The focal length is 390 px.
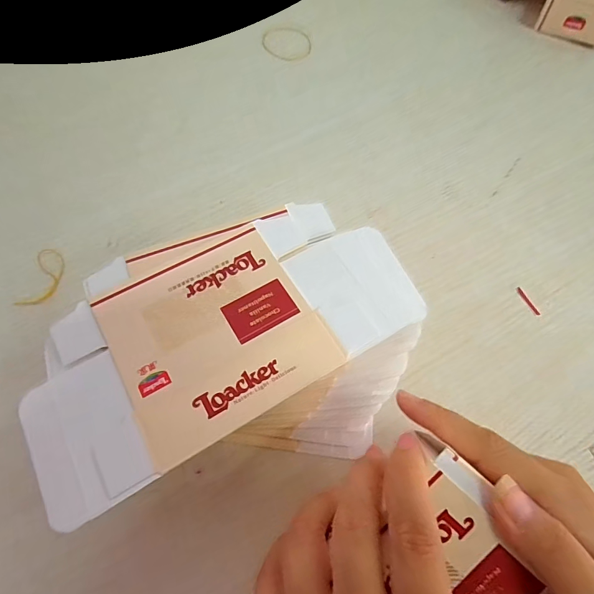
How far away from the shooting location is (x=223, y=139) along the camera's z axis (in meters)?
0.35

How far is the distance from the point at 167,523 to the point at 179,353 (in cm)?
11.2

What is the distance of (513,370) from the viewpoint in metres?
0.27

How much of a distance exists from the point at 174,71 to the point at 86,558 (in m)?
0.42

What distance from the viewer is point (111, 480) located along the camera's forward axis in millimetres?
170

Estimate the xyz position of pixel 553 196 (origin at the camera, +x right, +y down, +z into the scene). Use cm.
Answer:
(22.1, -8.7, 33.4)

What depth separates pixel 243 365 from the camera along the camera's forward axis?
19.5 cm

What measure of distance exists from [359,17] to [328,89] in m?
0.11

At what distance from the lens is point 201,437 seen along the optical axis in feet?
0.58

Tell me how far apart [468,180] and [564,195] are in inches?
3.21

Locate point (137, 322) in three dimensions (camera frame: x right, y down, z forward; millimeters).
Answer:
(-84, 13, 205)

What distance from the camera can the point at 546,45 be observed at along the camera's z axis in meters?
0.41

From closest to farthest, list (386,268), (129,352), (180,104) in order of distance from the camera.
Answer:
(129,352) → (386,268) → (180,104)

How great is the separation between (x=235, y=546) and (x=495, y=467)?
0.508 ft

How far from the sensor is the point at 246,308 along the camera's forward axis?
210 mm

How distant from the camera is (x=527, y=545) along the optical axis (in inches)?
5.66

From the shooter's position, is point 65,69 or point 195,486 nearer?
point 195,486

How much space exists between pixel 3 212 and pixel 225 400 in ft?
0.87

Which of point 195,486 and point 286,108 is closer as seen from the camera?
point 195,486

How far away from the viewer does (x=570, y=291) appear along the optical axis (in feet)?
0.98

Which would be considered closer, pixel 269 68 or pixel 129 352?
pixel 129 352

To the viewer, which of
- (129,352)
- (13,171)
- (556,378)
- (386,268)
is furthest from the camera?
(13,171)

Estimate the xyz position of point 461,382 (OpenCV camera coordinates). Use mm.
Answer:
(114, 59, 269)
